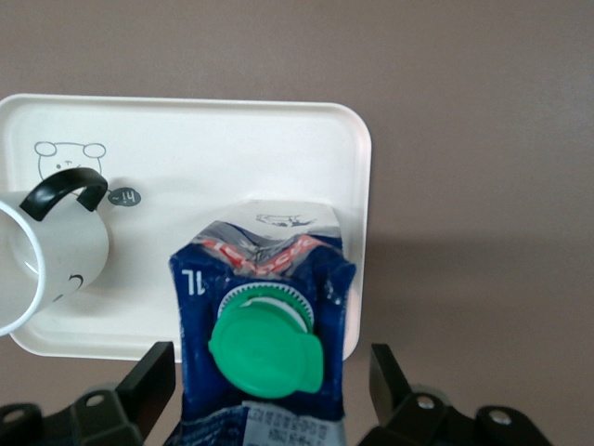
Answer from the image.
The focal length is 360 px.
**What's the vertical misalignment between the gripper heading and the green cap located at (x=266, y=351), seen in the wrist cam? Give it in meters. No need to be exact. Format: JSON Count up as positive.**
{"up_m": 0.03}

